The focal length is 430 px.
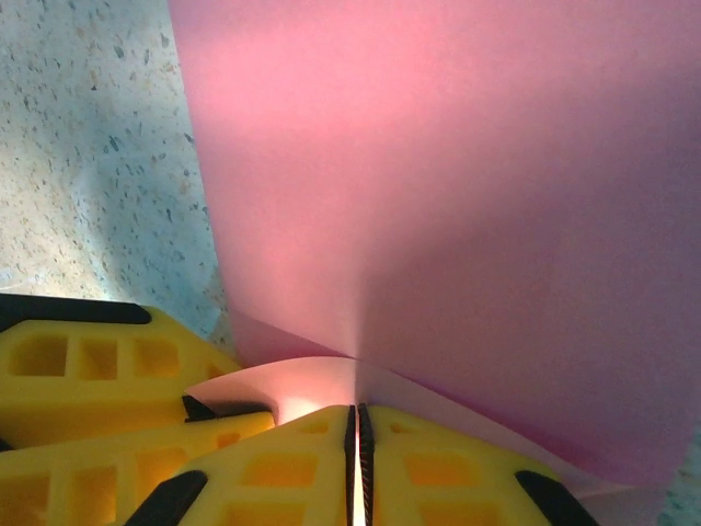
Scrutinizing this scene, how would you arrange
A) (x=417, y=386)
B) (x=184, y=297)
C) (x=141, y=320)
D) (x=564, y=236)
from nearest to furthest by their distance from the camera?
(x=564, y=236) → (x=417, y=386) → (x=141, y=320) → (x=184, y=297)

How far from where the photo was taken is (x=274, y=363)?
0.328 ft

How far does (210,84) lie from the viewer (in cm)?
9.0

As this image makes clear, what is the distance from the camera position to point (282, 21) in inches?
2.88

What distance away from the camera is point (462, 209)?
64 mm

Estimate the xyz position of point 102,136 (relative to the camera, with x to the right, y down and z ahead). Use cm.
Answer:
(-7.4, -3.9, 12.7)

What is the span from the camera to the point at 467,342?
0.071m

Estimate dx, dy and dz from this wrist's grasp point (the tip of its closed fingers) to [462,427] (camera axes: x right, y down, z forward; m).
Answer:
(0.018, -0.006, -0.017)

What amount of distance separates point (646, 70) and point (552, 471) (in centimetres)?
5.7

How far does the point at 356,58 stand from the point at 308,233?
0.033 m

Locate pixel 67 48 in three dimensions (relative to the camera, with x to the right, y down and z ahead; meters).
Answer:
(-0.083, -0.063, 0.123)

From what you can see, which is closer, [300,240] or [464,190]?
[464,190]

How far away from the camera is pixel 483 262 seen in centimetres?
6.5

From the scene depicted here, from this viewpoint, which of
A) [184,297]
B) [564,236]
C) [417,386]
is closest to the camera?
[564,236]

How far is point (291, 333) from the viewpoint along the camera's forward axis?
0.325 feet

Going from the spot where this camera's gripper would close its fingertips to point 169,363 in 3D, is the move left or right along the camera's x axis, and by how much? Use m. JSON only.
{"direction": "left", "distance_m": 0.047}

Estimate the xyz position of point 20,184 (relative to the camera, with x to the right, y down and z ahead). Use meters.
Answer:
(-0.146, -0.036, 0.186)

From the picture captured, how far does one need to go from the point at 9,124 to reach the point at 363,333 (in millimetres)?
179

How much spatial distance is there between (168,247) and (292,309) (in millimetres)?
50

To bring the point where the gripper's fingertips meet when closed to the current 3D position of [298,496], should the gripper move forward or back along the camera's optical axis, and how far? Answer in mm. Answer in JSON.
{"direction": "back", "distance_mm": 35}

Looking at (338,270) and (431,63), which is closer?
(431,63)

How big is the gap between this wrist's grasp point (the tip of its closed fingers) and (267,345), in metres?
0.030

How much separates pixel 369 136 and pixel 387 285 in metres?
0.026

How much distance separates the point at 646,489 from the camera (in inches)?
2.40

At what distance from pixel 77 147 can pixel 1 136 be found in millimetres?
73

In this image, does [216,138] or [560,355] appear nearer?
[560,355]

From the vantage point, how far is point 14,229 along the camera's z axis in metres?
0.211
